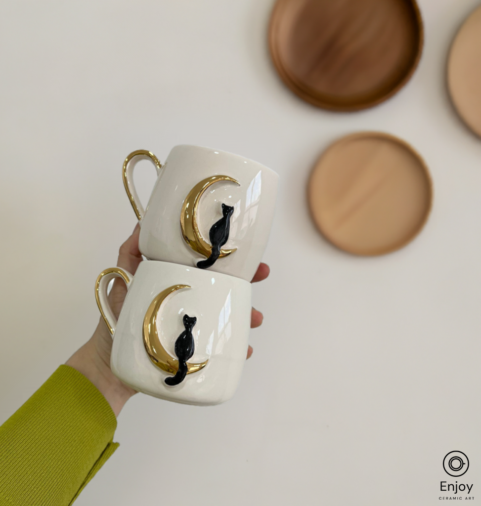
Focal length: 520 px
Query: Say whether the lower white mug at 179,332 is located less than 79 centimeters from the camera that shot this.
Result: yes
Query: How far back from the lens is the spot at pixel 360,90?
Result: 48.9 centimeters
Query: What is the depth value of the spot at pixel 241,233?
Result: 35.6 centimeters
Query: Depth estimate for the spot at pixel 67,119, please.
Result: 51.0 centimeters
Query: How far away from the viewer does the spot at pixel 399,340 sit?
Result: 51.7 centimeters
